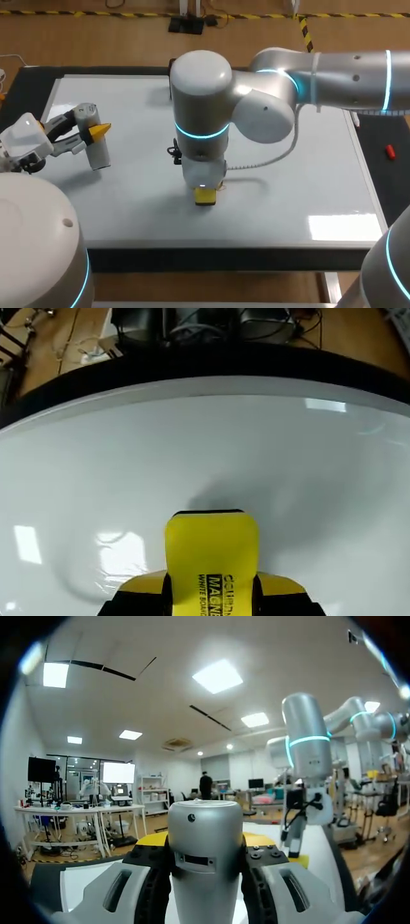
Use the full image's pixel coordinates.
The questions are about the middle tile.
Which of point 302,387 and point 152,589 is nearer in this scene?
point 152,589

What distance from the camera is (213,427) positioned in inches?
5.67

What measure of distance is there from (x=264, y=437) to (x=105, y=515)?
5.28 inches

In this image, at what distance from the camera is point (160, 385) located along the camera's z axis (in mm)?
149

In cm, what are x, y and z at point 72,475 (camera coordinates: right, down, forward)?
(-11.3, 0.8, 14.8)

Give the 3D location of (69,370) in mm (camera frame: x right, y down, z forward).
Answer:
(-863, -618, 1002)

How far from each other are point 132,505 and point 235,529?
0.282ft

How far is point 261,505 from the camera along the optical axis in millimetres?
137

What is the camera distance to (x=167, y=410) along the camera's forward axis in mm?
147

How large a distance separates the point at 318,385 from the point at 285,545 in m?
0.132

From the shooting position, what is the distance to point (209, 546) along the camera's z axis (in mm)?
89

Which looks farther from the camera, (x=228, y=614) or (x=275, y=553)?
(x=275, y=553)

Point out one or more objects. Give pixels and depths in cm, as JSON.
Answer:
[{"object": "whiteboard", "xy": [93, 472], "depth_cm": 14.6}, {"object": "eraser", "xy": [210, 572], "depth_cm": 8.6}]

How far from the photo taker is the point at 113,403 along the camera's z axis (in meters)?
0.150

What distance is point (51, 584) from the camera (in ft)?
0.457

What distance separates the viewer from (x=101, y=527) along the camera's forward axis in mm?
142

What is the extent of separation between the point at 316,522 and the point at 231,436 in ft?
0.299

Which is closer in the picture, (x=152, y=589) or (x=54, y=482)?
(x=152, y=589)
